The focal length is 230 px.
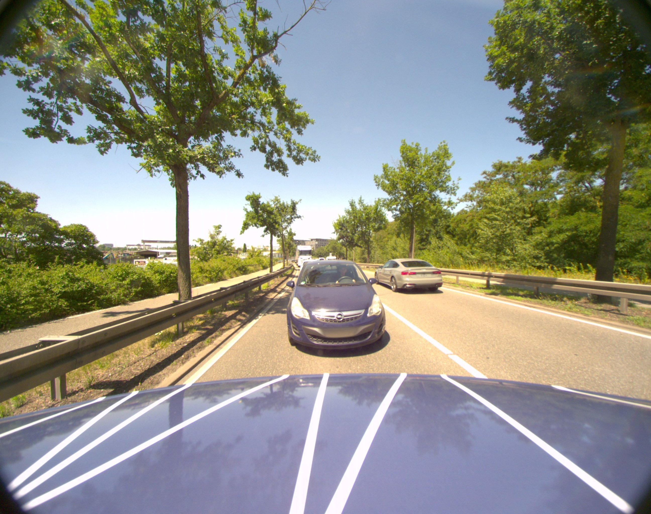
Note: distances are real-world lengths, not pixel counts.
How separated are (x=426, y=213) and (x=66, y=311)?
21.2 metres

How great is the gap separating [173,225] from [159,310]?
3.44 m

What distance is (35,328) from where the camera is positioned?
5.01m

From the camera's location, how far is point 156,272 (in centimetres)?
908

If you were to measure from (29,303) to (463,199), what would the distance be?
30.4m

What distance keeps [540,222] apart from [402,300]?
96.2ft

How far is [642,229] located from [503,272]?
5889mm

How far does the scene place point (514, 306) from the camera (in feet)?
22.1

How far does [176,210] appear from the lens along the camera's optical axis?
517cm

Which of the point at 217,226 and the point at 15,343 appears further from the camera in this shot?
the point at 217,226

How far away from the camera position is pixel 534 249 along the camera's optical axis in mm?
19778

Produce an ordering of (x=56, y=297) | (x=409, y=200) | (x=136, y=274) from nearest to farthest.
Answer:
(x=56, y=297)
(x=136, y=274)
(x=409, y=200)

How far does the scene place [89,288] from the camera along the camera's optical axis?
636 centimetres

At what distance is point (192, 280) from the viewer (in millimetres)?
11461

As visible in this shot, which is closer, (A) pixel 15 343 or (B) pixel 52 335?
(A) pixel 15 343

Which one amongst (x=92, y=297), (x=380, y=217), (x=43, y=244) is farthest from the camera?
(x=380, y=217)

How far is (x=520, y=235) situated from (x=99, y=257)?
1264 inches

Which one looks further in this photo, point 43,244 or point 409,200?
point 409,200

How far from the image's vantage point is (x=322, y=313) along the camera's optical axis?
3433 mm

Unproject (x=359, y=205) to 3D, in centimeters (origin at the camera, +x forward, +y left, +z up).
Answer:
(2914, -419, 692)

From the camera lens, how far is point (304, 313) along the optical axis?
3577mm

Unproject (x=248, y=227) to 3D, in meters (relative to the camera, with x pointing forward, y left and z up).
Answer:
(15.54, 5.31, 2.19)

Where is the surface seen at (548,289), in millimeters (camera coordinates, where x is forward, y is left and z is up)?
(6256, -6080, -828)
